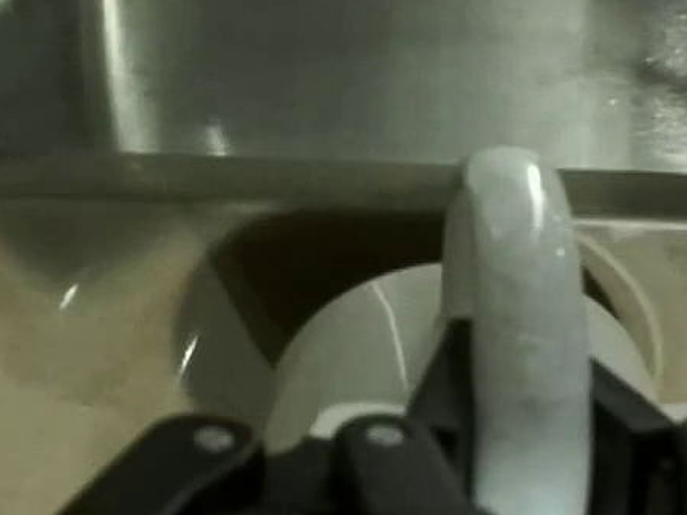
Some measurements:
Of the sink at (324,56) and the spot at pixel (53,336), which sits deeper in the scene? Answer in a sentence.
Between the spot at pixel (53,336) and the sink at (324,56), the one that lies farther from the camera is the sink at (324,56).
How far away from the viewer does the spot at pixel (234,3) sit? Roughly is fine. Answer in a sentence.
The spot at pixel (234,3) has a depth from the camera of 39 cm.
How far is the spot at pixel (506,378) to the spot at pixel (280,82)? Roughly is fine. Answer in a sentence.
distance from the spot at pixel (506,378) to the spot at pixel (280,82) is roughly 25 cm
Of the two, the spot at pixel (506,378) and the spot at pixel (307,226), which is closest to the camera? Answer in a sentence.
Out of the spot at pixel (506,378) and the spot at pixel (307,226), closest to the camera is the spot at pixel (506,378).
